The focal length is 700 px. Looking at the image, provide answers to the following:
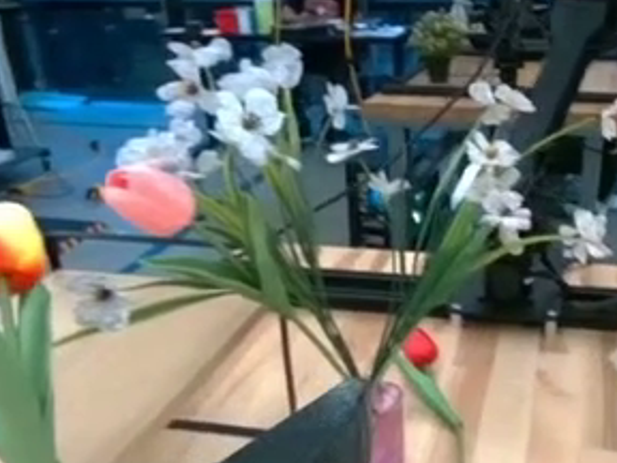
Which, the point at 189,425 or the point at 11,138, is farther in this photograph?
the point at 11,138

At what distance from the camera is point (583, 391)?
0.631 meters

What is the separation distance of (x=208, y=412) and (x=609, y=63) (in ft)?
7.029

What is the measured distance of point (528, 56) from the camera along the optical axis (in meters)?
1.985

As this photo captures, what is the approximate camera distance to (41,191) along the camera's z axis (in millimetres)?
4022

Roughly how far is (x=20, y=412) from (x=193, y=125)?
17.7cm

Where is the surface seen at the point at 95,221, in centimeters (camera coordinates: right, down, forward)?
(-97.7, -3.5, 356.1)

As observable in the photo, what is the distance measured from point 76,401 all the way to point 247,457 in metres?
0.388

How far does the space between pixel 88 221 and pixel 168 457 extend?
3092mm

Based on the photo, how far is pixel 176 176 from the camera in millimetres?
395

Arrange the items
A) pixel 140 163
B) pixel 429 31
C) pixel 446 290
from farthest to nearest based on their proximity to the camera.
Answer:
pixel 429 31 → pixel 446 290 → pixel 140 163

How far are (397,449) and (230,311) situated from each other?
0.173 metres

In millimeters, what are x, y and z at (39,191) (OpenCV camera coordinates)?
(-1373, -195, 4024)

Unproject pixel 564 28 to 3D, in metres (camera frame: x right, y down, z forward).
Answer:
(0.284, -0.227, 0.750)

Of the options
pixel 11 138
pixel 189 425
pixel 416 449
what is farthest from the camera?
pixel 11 138

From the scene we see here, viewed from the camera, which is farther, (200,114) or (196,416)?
(196,416)

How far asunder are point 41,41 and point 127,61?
598 mm

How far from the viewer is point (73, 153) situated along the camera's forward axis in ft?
15.286

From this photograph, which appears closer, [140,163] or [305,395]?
[140,163]

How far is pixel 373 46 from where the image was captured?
4205mm

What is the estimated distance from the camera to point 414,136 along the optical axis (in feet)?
6.979

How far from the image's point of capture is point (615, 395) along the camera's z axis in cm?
61.7

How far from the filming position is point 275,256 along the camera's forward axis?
0.463 metres
